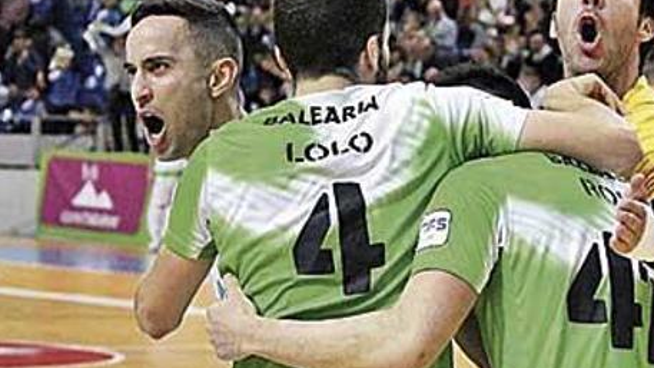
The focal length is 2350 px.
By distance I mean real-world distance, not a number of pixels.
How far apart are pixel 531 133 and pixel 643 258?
1.49ft

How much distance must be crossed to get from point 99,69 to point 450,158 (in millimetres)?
27995

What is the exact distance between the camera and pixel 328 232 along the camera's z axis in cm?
428

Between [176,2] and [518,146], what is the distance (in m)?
0.97

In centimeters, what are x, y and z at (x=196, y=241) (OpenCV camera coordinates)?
(-25, 11, 448)

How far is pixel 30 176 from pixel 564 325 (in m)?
27.7

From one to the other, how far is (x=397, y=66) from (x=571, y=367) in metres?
22.8

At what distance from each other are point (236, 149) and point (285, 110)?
0.12 m

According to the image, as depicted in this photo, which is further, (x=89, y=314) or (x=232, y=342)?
(x=89, y=314)

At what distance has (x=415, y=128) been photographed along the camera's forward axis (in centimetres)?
434

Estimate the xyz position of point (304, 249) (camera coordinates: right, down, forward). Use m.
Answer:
(-0.04, 0.12, 4.30)

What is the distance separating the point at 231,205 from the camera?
14.4 feet

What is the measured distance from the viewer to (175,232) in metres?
4.49

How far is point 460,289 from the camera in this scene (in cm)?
405

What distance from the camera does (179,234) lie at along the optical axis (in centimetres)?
449

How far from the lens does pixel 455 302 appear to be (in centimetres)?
405

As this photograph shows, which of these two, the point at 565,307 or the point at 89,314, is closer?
the point at 565,307

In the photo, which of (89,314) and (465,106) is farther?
(89,314)

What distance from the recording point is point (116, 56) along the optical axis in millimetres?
30969

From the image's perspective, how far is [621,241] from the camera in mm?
3806

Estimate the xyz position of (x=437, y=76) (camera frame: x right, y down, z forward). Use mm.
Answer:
(220, -214, 4690)
